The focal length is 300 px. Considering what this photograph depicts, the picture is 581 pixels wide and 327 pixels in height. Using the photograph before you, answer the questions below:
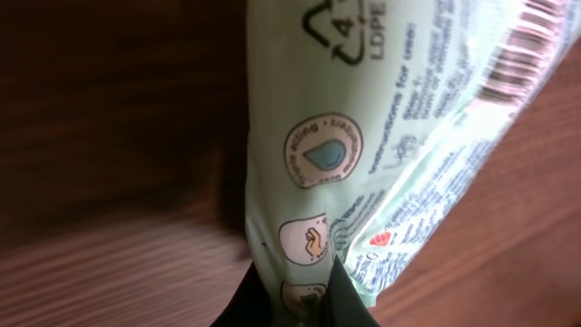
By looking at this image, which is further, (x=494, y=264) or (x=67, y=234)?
(x=494, y=264)

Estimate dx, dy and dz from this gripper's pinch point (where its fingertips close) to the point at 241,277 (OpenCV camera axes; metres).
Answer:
(-0.017, 0.007, 0.011)

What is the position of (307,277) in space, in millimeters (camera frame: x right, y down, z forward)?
(4, 26, 66)

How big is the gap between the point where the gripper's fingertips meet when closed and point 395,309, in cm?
9.3

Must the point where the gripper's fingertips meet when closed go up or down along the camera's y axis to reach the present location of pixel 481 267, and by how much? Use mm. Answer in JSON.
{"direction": "down", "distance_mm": 25}

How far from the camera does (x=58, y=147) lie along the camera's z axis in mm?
68

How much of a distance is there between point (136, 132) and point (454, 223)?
0.445 ft

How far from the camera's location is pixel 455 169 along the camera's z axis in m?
0.110

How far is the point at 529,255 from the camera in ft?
0.590

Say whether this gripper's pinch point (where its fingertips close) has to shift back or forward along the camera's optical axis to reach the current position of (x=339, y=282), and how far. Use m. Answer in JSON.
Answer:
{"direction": "back", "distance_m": 0.023}

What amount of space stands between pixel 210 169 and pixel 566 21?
0.125 m

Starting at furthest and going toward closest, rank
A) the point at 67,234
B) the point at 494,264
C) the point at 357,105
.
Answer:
the point at 494,264 > the point at 67,234 > the point at 357,105

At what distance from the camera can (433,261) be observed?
0.145 metres

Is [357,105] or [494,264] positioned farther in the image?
[494,264]

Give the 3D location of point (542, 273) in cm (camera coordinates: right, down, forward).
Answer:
(17.2, 7.5, 20.0)

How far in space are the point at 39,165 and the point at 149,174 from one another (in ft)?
0.077

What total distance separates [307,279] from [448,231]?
10.0 cm

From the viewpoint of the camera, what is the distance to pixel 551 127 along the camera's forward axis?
127 millimetres

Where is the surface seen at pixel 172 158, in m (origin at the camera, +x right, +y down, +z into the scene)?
(-0.031, -0.002, 0.078)

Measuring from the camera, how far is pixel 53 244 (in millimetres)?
78

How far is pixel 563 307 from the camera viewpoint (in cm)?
24.5

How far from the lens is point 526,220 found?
158mm

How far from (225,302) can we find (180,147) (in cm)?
6.5

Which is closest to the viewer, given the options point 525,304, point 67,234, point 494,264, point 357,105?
point 357,105

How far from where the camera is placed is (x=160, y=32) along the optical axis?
0.064 meters

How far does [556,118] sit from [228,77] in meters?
0.140

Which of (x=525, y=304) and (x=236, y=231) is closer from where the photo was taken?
(x=236, y=231)
